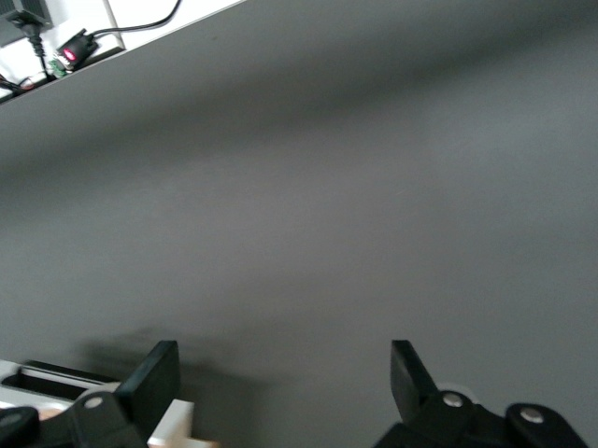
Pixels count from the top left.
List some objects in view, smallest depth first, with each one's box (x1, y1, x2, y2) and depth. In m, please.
- black plug: [11, 15, 50, 79], 0.577 m
- black plug: [50, 29, 99, 77], 0.580 m

